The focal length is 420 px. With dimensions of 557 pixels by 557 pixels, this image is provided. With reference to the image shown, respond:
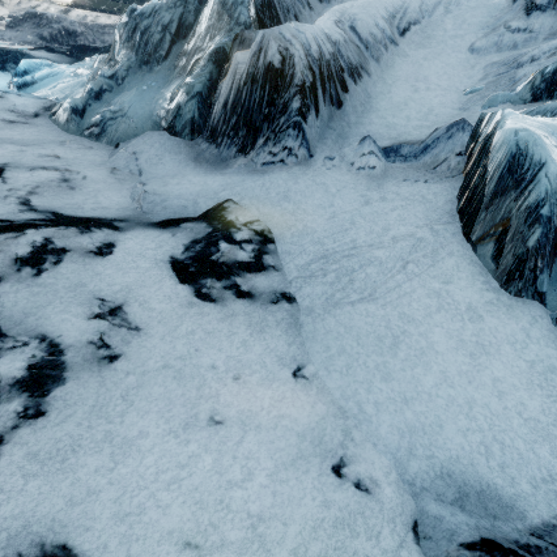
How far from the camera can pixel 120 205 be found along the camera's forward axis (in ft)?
26.1

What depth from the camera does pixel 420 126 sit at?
906 centimetres

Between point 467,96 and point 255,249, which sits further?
point 467,96

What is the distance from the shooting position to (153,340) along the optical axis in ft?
15.9

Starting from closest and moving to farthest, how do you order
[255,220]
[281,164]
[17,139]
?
1. [255,220]
2. [281,164]
3. [17,139]

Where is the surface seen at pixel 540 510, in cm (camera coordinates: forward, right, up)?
(360, 224, -200)

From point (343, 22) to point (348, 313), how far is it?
8.54 meters

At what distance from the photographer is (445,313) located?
5441mm

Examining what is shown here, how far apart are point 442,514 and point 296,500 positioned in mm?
1240

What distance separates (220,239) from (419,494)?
14.5 ft

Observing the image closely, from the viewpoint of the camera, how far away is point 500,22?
37.6 ft

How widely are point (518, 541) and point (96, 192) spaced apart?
8.33 m

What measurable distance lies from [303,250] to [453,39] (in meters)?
8.60

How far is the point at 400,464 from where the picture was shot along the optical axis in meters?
4.01

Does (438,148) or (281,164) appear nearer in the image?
(438,148)

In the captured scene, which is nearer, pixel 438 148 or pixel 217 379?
pixel 217 379

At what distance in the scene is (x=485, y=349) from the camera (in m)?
4.97

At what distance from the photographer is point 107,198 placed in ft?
26.9

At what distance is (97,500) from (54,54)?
70.6 feet

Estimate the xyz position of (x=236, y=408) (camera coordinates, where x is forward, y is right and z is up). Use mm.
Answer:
(4314, -453, -1370)

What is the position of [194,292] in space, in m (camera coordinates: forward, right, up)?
(5.67, -1.16, -0.20)

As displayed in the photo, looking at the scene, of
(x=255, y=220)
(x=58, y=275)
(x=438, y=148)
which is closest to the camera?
(x=58, y=275)

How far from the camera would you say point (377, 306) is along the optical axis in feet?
18.6
